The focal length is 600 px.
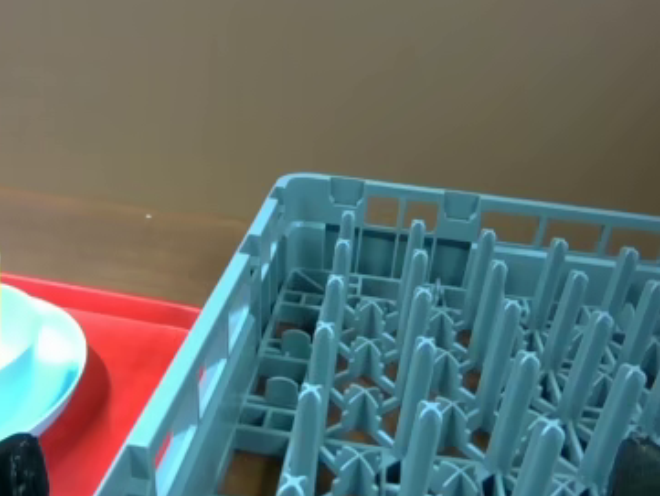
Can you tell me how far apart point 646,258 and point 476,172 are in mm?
170

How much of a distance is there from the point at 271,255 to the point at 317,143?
0.20m

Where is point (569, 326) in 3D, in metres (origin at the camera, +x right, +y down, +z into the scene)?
(0.165, 0.054, 0.406)

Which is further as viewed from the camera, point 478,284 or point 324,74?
point 324,74

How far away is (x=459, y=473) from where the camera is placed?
303mm

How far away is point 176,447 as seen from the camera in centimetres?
25.2

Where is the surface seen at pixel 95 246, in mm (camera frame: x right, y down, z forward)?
(-222, -2, 562)

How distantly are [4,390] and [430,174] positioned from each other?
411 millimetres

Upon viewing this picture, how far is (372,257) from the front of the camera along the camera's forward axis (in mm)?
493

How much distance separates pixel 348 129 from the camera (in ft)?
1.90

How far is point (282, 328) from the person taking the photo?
443 mm

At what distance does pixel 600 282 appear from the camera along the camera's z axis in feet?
1.56

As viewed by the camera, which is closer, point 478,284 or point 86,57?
point 478,284

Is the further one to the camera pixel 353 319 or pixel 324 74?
pixel 324 74

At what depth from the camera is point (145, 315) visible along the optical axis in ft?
1.47

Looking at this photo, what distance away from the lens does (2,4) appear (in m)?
0.58

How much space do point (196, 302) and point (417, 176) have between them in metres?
0.25
